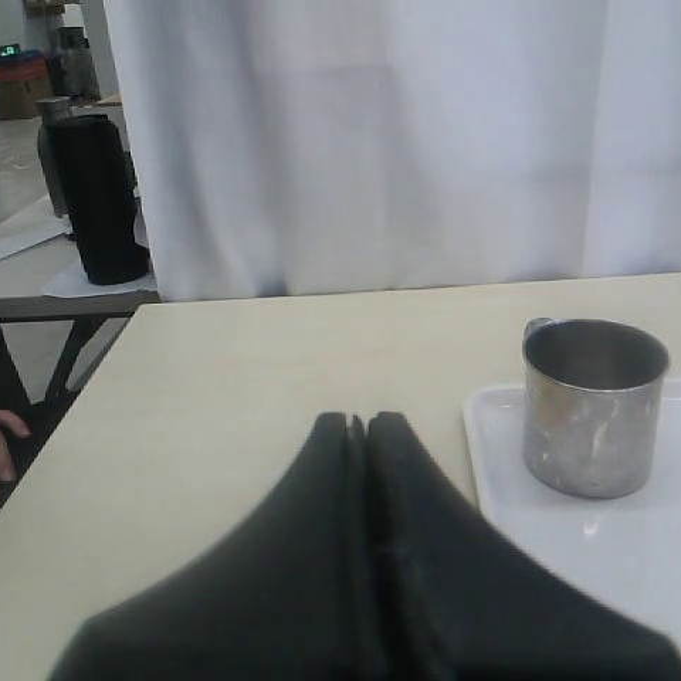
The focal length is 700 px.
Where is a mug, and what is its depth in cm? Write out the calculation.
Location: (595, 372)
Endpoints: (592, 497), (596, 320)
Size in pixels = √((596 − 592)² + (497 − 320)²) = 177 px
Physical size ≈ 11.3 cm
Depth = focal length × physical size ÷ size in pixels = 700 × 11.3 ÷ 177 = 44.7 cm
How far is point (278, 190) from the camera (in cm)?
69.1
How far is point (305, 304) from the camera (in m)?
0.731
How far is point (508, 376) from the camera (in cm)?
56.8
